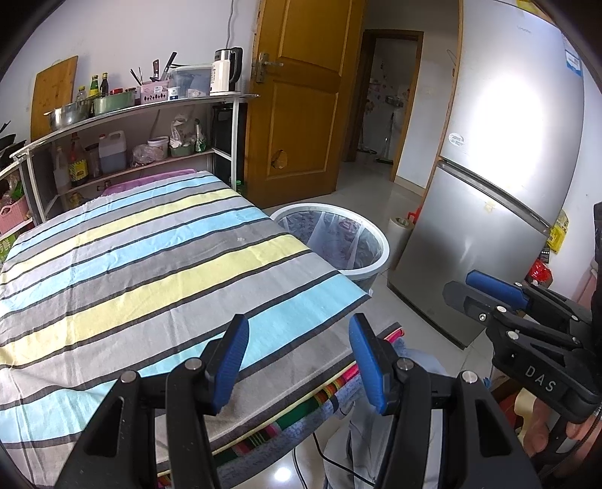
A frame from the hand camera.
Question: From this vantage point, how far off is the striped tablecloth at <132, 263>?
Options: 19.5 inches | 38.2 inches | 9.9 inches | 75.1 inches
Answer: 9.9 inches

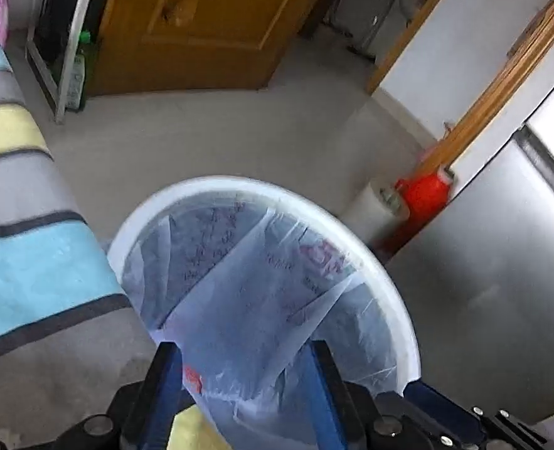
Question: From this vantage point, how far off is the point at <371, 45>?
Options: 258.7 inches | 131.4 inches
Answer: 131.4 inches

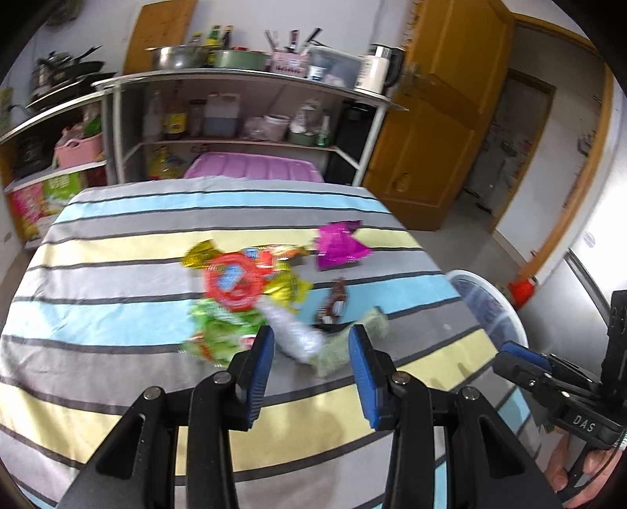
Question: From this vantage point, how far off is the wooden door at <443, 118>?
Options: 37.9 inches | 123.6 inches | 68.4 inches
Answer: 37.9 inches

